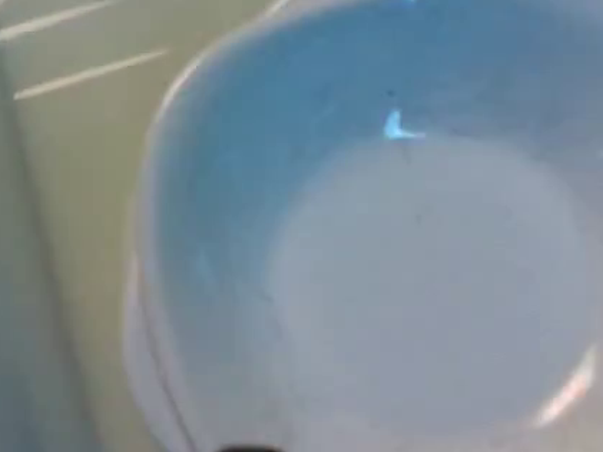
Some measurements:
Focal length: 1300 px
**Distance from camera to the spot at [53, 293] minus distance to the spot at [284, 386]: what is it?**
The spot at [53, 293] sits 80 millimetres further back.

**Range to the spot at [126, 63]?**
Around 363 millimetres.

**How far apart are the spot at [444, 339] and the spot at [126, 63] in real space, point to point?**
I'd say 136 millimetres.

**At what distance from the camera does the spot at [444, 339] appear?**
278 millimetres, roughly.

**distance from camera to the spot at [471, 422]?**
It's about 274 millimetres away.

